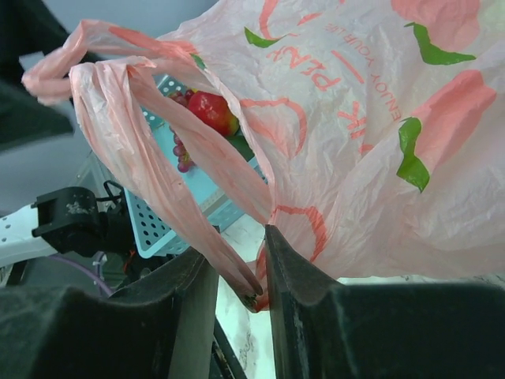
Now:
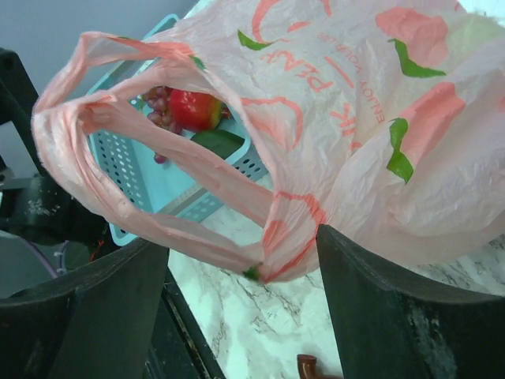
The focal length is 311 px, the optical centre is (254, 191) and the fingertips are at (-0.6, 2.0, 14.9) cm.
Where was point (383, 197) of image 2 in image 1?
[394, 209]
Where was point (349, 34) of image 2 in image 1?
[360, 22]
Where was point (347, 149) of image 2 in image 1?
[356, 153]
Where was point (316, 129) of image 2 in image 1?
[322, 132]
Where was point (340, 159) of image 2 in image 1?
[348, 165]
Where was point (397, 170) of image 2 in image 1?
[409, 177]
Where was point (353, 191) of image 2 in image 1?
[354, 205]
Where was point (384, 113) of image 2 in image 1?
[401, 109]
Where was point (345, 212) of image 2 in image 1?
[344, 229]
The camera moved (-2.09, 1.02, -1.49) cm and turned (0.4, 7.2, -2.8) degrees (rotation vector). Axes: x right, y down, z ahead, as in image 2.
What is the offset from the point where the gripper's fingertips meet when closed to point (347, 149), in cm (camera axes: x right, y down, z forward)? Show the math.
Match in image 1: (356, 153)
Lens distortion: small
Without the rotation = (356, 153) rotated by (-0.4, -7.2, 2.8) degrees = (316, 160)
Disparity in x = 316 - 347 = -31 px
Pixels from centre = 316 - 254 = 62 px
Depth = (focal length * move right - pixels from centre * move ahead) / disparity = (311 * (-2.09) - 62 * (-1.49)) / (-31) = (-649.99 - (-92.38)) / (-31) = -557.61 / (-31) = 18.0 cm
Right of the camera = (x - centre x) * depth / focal length = (347 - 254) * 18.0 / 311 = 5.4 cm
Down from the camera = (y - centre y) * depth / focal length = (149 - 191) * 18.0 / 311 = -2.4 cm
From the fingertips = (right, down, depth) - fingertips = (5.4, -2.4, 18.0) - (-0.6, 2.0, 14.9) = (6.0, -4.4, 3.1) cm
Between the fingers? no
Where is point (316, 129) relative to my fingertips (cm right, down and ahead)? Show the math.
Match in image 1: (322, 132)
Lens distortion: small
Without the rotation = (322, 132) rotated by (-0.4, -7.2, 2.8) degrees = (285, 138)
Disparity in x = 285 - 316 = -31 px
Pixels from centre = 285 - 254 = 31 px
Depth = (focal length * move right - pixels from centre * move ahead) / disparity = (311 * (-2.09) - 31 * (-1.49)) / (-31) = (-649.99 - (-46.19)) / (-31) = -603.8 / (-31) = 19.5 cm
Right of the camera = (x - centre x) * depth / focal length = (316 - 254) * 19.5 / 311 = 3.9 cm
Down from the camera = (y - centre y) * depth / focal length = (129 - 191) * 19.5 / 311 = -3.9 cm
From the fingertips = (right, down, depth) - fingertips = (3.9, -3.9, 19.5) - (-0.6, 2.0, 14.9) = (4.5, -5.9, 4.6) cm
Between the fingers? no
